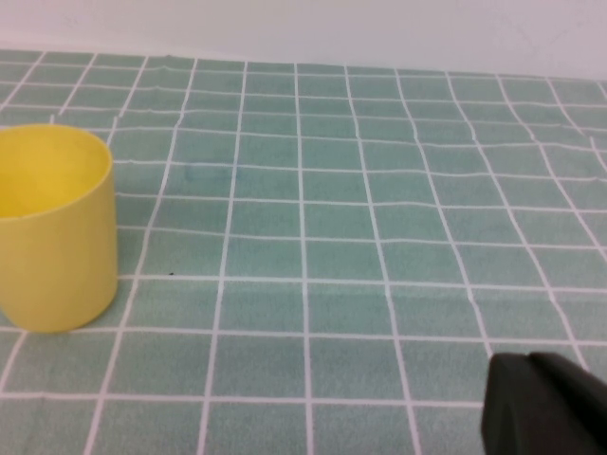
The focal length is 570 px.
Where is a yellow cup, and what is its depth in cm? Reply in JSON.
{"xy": [54, 228], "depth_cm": 24.7}
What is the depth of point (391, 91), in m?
0.547
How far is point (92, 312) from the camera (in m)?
0.298
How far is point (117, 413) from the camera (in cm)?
26.6
